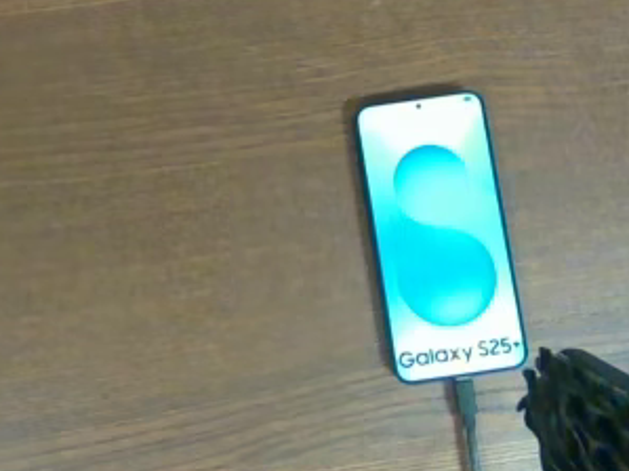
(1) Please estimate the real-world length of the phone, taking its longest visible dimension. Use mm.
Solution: 159 mm
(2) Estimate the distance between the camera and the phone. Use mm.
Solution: 395 mm
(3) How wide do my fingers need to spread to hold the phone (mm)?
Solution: 74 mm
